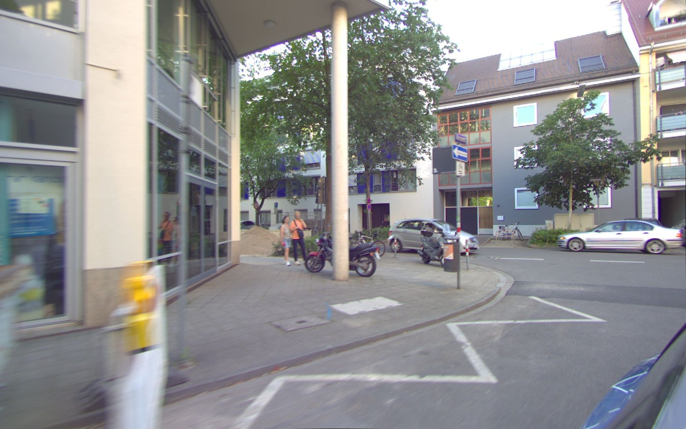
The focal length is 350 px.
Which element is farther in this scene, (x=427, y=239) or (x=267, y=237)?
(x=267, y=237)

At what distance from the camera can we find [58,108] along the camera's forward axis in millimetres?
5289

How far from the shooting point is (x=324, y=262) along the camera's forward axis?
32.3 feet

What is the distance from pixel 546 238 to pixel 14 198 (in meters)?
21.6

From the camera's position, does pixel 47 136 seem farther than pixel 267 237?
No

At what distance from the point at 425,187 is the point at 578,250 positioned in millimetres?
14333

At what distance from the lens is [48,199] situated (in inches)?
201

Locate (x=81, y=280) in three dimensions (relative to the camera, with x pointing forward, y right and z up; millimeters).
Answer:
(5030, -3636, -949)

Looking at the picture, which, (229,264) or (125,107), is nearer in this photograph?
(125,107)

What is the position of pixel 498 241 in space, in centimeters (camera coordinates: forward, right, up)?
(2225, 1005, -185)

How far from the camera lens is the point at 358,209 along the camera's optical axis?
32.4 metres

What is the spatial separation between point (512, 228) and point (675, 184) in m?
10.4

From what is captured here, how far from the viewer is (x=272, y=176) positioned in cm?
3286

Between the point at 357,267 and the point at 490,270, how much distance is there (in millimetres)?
4480

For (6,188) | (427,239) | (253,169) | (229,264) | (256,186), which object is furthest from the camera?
(256,186)

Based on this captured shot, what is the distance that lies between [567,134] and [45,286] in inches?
932

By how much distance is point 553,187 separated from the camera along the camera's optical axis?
64.7 feet

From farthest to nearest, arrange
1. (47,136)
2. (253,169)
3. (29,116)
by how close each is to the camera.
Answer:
1. (253,169)
2. (47,136)
3. (29,116)

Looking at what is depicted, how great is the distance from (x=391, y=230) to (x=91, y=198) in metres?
13.8

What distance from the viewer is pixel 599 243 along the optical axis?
15529 mm

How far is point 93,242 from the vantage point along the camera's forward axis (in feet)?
16.4

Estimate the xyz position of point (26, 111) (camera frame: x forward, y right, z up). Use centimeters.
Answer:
(541, -475, 146)

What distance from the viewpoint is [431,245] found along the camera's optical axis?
1238cm
